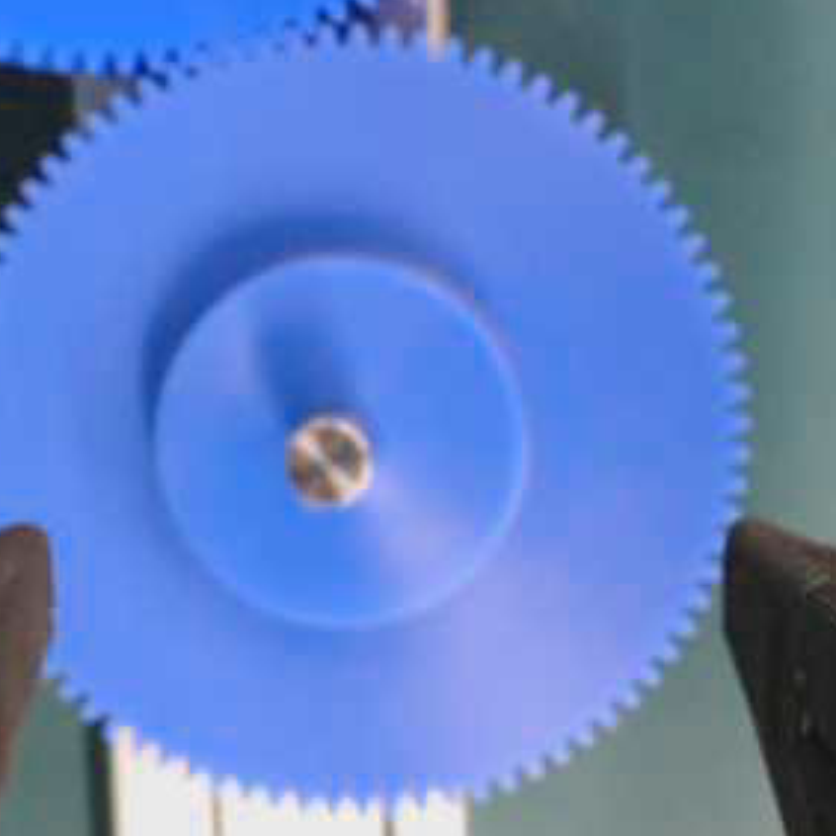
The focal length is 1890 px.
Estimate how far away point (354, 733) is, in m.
0.30
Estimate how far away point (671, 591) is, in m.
0.29
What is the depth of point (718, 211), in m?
0.34
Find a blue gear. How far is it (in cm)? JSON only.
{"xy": [392, 238], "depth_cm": 28.8}
